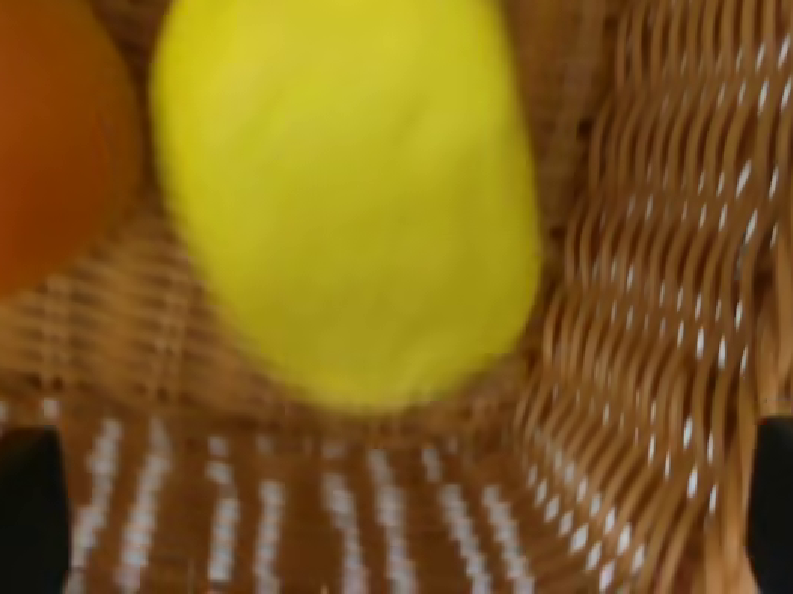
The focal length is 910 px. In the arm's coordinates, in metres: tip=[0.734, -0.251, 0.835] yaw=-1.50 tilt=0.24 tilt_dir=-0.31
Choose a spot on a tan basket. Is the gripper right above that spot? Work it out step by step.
Tan basket: pixel (685, 6)
Where the gripper would land: (358, 297)
Error right in the picture ≈ 0.074 m
Error up in the picture ≈ 0.067 m
Picture right, in the arm's axes = (cos(yaw), sin(yaw)) = (cos(-1.50), sin(-1.50)) = (0.071, -0.997)
Picture up, in the arm's axes = (-sin(yaw), cos(yaw)) = (0.997, 0.071)
Move = error right × picture right + error up × picture up = 0.074 × (0.071, -0.997) + 0.067 × (0.997, 0.071) = (0.072, -0.069) m
Target = tip + move = (0.734, -0.251) + (0.072, -0.069) = (0.806, -0.320) m
Distance to move = √(0.072² + (-0.069)²) = 0.100 m
Lined up (within 0.02 m)? 0.100 ≥ 0.02, so no
